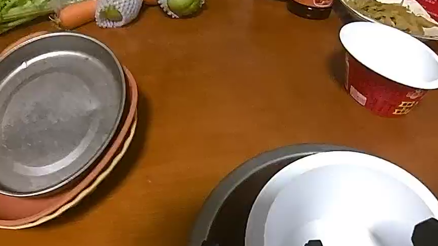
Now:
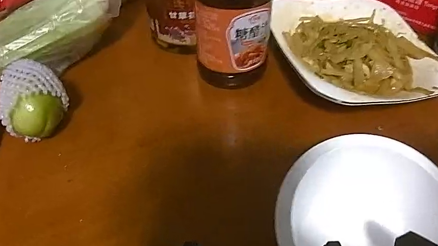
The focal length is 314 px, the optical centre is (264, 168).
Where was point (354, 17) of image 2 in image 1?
[389, 2]
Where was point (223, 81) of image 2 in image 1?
[304, 12]
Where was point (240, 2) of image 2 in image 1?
out of view
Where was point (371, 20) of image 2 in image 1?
[400, 4]
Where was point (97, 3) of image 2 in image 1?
out of view
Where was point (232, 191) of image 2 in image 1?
[308, 54]
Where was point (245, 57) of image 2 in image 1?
out of view
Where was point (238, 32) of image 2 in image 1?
out of view
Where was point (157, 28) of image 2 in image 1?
out of view
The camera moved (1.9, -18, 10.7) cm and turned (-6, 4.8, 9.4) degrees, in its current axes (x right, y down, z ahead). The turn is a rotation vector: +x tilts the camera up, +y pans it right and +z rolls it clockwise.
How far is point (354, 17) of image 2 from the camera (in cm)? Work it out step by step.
Match in image 1: (389, 2)
Lens distortion: too large to triangulate
Estimated depth ≈ 31.1 cm
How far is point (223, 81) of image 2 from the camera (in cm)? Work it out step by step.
Match in image 1: (304, 12)
Lens distortion: too large to triangulate
Estimated depth ≈ 25.2 cm
